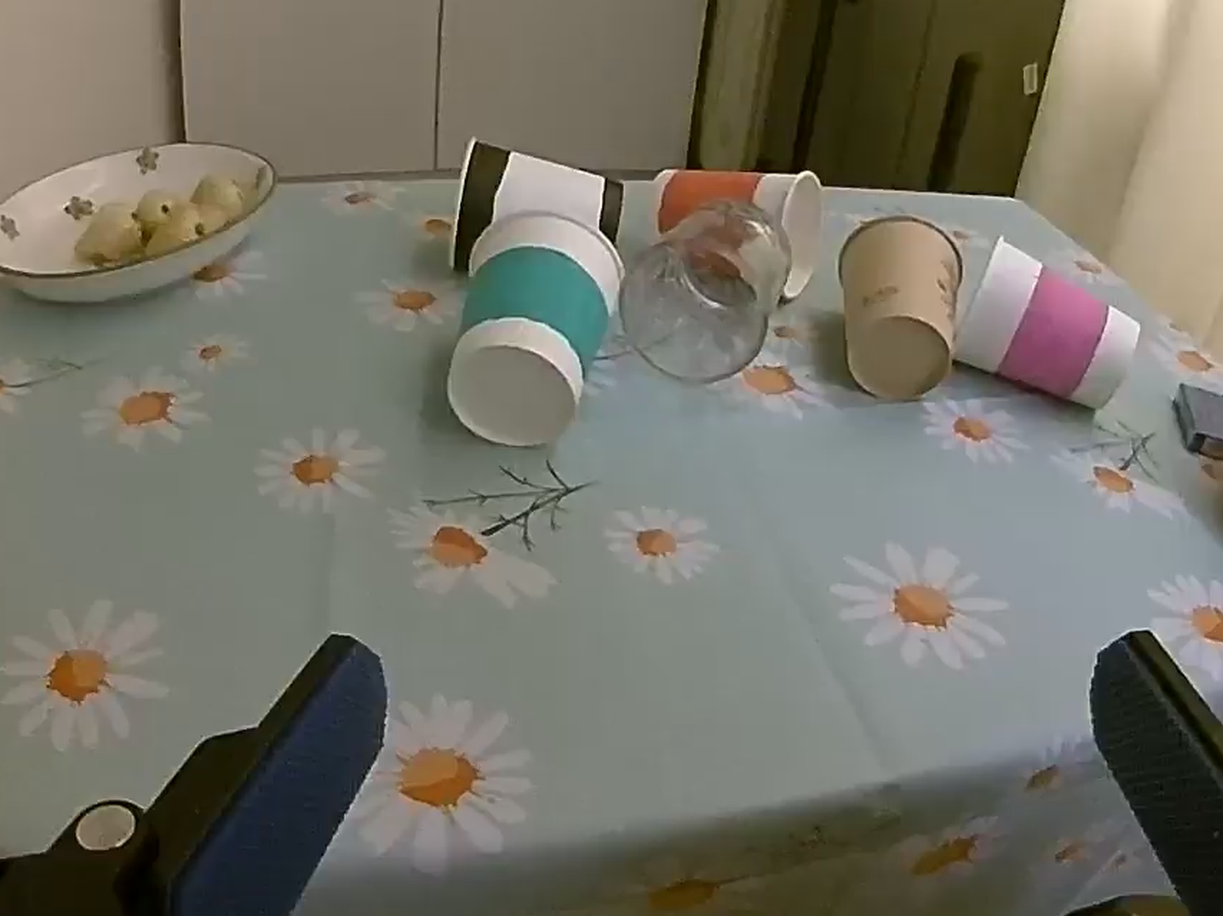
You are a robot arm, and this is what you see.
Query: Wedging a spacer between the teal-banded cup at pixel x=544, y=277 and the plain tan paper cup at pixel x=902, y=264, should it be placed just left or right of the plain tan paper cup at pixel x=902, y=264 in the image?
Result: Left.
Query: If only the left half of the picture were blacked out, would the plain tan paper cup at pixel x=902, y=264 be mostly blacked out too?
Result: No.
